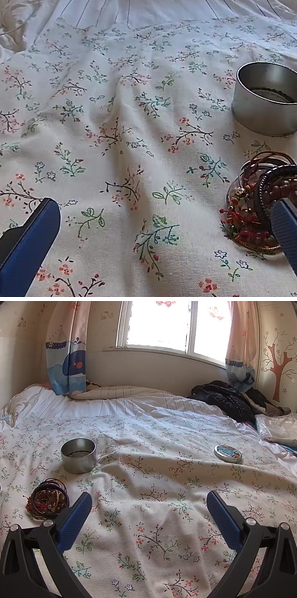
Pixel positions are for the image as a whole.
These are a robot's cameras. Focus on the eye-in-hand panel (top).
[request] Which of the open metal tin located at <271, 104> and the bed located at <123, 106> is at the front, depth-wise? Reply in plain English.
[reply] The nearer one is the open metal tin.
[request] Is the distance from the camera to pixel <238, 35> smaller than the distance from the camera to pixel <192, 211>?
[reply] No.
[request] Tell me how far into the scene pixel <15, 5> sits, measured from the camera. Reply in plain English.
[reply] Estimated at 0.617m.
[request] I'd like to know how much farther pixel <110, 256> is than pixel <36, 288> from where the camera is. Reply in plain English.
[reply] Pixel <110, 256> is farther by 0.040m.
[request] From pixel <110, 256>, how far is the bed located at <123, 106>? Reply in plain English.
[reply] It's about 0.196m.
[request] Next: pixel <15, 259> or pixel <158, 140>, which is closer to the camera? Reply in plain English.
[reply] Pixel <15, 259> sits closer.
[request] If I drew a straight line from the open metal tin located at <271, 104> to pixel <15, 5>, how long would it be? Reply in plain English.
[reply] Straight line: 0.735m.
